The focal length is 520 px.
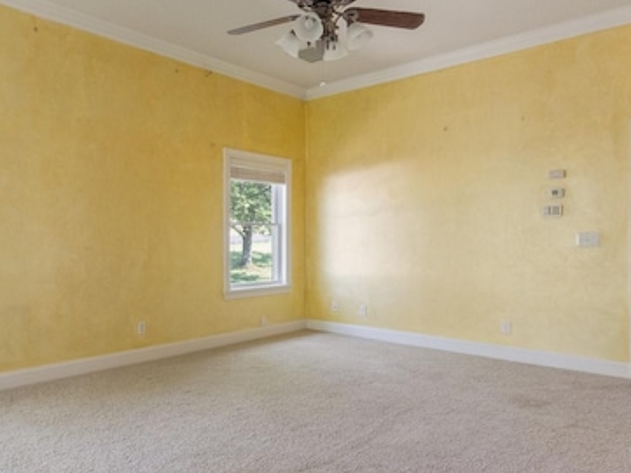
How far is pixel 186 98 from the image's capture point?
17.7 ft

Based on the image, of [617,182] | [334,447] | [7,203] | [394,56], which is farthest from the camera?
[394,56]

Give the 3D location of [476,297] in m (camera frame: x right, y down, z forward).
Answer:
(1.63, 0.63, 5.46)

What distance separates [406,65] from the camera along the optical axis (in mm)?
5912

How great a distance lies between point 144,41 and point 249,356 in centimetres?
324

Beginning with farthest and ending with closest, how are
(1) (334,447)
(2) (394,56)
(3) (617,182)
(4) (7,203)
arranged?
(2) (394,56) → (3) (617,182) → (4) (7,203) → (1) (334,447)

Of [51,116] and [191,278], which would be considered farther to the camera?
[191,278]

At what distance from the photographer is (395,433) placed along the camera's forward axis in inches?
126

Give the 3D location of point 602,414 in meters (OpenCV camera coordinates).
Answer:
(1.92, 1.21, 3.64)

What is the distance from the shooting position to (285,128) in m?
6.60

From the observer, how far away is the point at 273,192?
6.62 m

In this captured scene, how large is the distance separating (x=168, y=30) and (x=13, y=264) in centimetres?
252

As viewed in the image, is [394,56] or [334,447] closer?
[334,447]

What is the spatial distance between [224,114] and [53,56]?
1935mm

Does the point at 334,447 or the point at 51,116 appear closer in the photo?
the point at 334,447

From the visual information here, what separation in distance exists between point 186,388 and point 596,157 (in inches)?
159

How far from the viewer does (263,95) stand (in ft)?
20.7

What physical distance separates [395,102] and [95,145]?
3.31 m

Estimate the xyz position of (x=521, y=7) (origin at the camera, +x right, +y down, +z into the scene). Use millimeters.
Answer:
(1698, -1899, 4555)

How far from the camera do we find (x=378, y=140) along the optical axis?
20.4 ft

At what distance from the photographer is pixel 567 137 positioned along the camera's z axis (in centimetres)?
494

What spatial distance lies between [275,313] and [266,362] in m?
1.47

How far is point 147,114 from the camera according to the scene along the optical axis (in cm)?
504
